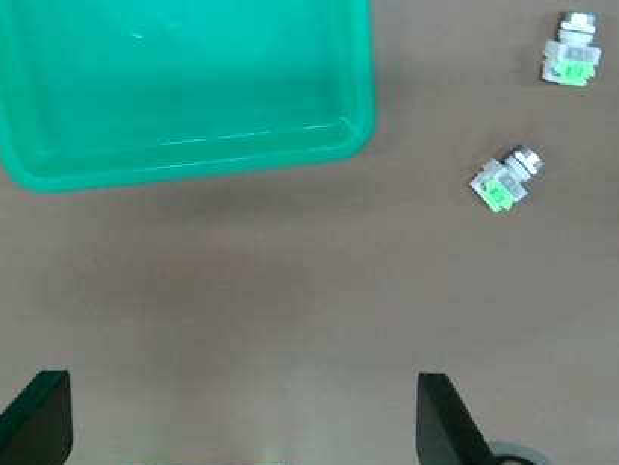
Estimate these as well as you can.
**Question:** If I want the fingers aimed exactly at the green tray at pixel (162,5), how do I shift them without going forward?
**Answer:** 94 mm left; 168 mm up

**Question:** how far ahead along the gripper direction is the green tray
**Answer:** Around 354 mm

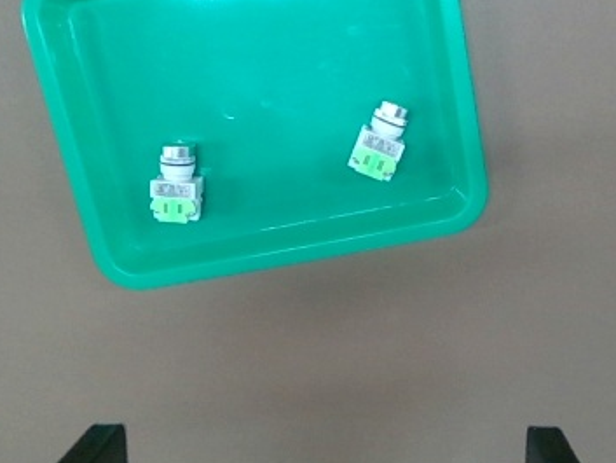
**Question:** If I want the fingers aimed exactly at the green tray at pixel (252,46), how do I shift them without going forward?
**Answer:** 88 mm left; 141 mm up

**Question:** how far ahead along the gripper direction is the green tray
**Answer:** Around 399 mm

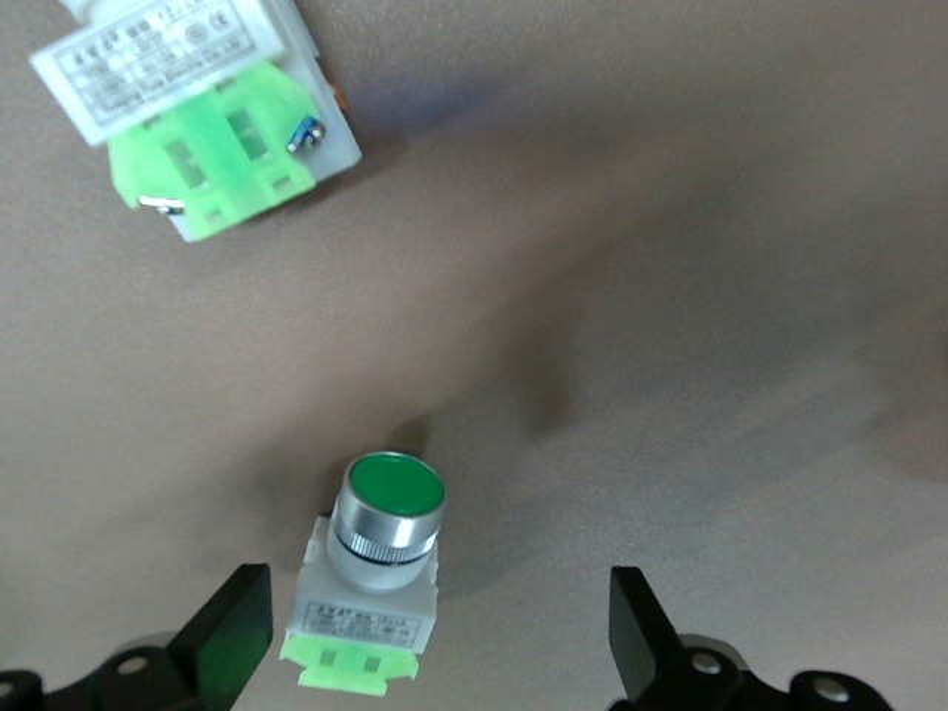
**Question:** If I want the fingers aimed exactly at the green button, how do I shift them without going forward?
**Answer:** 9 mm left; 33 mm up

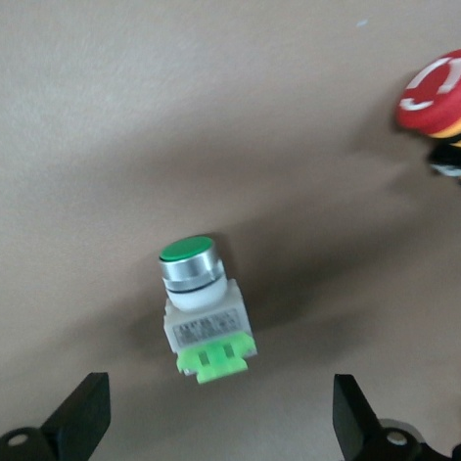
**Question:** If I want the fingers aimed exactly at the green button, how do I shift them without going forward?
**Answer:** 17 mm left; 57 mm up

